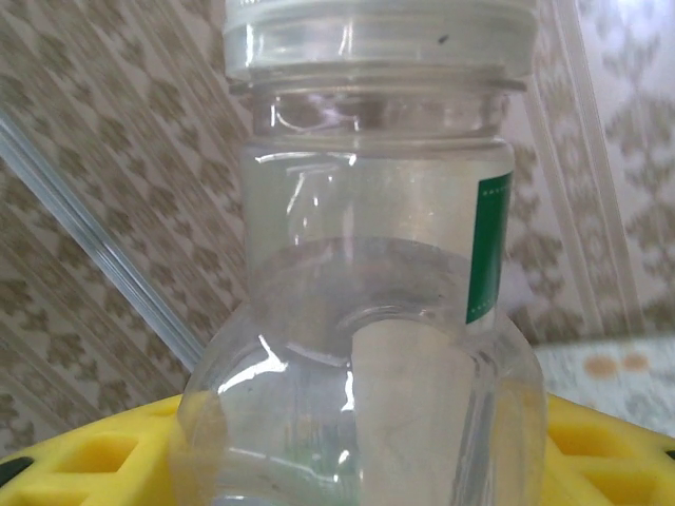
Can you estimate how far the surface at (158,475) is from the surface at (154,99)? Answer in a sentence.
distance from the surface at (154,99) to the surface at (158,475) is roughly 674 millimeters
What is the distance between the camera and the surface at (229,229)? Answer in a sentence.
Measured from the camera, the surface at (229,229) is 732 millimeters away.
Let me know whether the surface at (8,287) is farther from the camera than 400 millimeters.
Yes.
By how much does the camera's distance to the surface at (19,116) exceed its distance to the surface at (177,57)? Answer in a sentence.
The distance from the camera to the surface at (19,116) minus the distance to the surface at (177,57) comes out to 163 millimeters.
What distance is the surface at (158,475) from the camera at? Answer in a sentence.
The distance from the camera to the surface at (158,475) is 61 millimeters.
